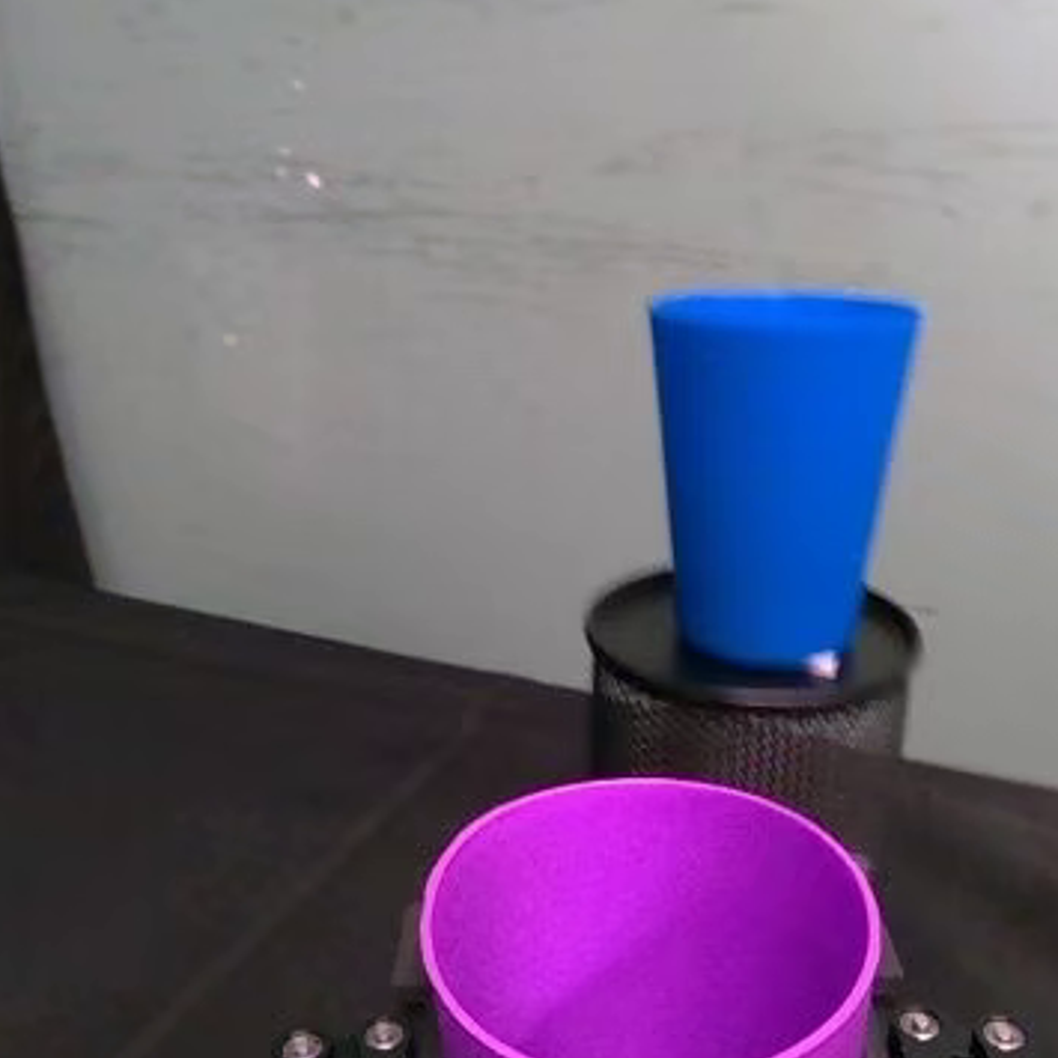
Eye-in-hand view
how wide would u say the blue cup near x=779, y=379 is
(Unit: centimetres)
Probably around 4.9 cm.
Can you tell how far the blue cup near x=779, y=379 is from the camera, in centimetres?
Looks like 24.8 cm.
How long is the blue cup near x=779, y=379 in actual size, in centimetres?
Maybe 9.6 cm.
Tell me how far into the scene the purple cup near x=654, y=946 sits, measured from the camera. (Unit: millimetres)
Estimated at 161 mm.
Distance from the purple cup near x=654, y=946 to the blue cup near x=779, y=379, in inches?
It comes to 5.1 in.
